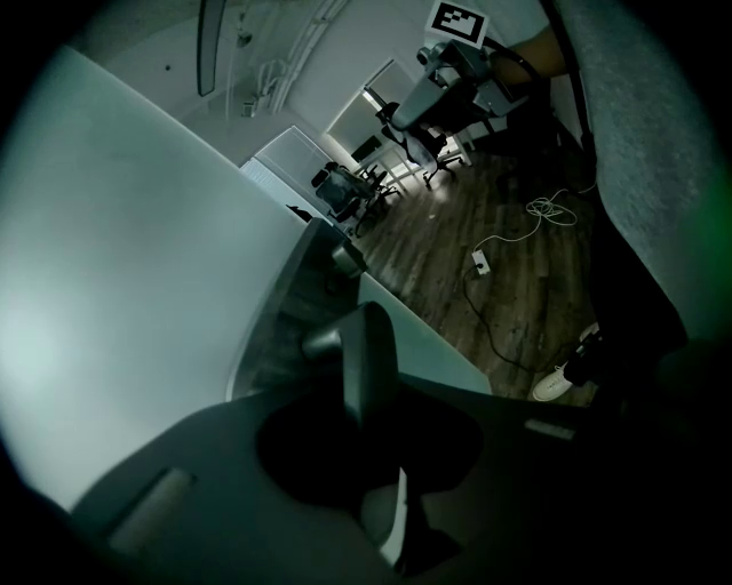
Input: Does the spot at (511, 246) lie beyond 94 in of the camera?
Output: no
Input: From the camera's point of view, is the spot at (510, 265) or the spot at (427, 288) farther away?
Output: the spot at (427, 288)
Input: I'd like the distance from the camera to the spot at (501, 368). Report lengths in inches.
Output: 27.7 in
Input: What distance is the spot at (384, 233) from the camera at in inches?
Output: 91.2 in
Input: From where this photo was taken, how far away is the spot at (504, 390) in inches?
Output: 25.1 in
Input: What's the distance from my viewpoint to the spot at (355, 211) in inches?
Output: 110.1 in
